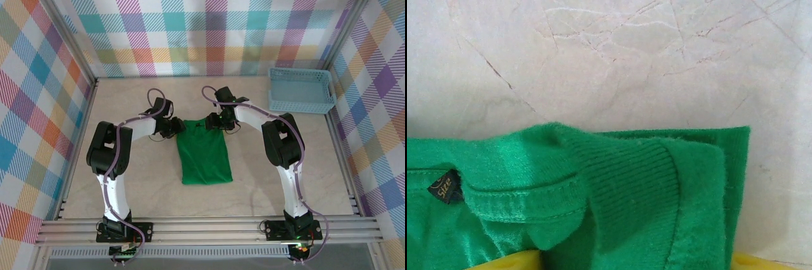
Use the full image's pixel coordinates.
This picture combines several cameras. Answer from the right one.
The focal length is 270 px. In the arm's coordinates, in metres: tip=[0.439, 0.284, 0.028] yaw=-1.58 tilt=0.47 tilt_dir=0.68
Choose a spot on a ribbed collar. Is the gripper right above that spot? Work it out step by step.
Ribbed collar: at (636, 178)
Where the gripper would land: (623, 263)
Offset right in the image: about 0.012 m
Offset up in the image: about 0.034 m
Image right, in the arm's axes = (cos(yaw), sin(yaw)) = (cos(-1.58), sin(-1.58)) = (-0.009, -1.000)
Image up, in the arm's axes = (-sin(yaw), cos(yaw)) = (1.000, -0.009)
Move = offset right * image right + offset up * image up = 0.012 * (-0.009, -1.000) + 0.034 * (1.000, -0.009) = (0.034, -0.012) m
Target = tip + move = (0.439, 0.284) + (0.034, -0.012) = (0.473, 0.272) m
Length of the move = sqrt(0.034^2 + (-0.012)^2) = 0.036 m
Lined up (within 0.02 m)? 0.036 >= 0.02, so no
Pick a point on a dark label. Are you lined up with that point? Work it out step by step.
Dark label: at (445, 187)
Where the gripper would land: (623, 263)
Offset right in the image: about -0.072 m
Offset up in the image: about 0.025 m
Image right, in the arm's axes = (cos(yaw), sin(yaw)) = (cos(-1.58), sin(-1.58)) = (-0.009, -1.000)
Image up, in the arm's axes = (-sin(yaw), cos(yaw)) = (1.000, -0.009)
Move = offset right * image right + offset up * image up = -0.072 * (-0.009, -1.000) + 0.025 * (1.000, -0.009) = (0.026, 0.072) m
Target = tip + move = (0.439, 0.284) + (0.026, 0.072) = (0.465, 0.356) m
Length of the move = sqrt(0.026^2 + 0.072^2) = 0.077 m
Lined up (within 0.02 m)? 0.077 >= 0.02, so no
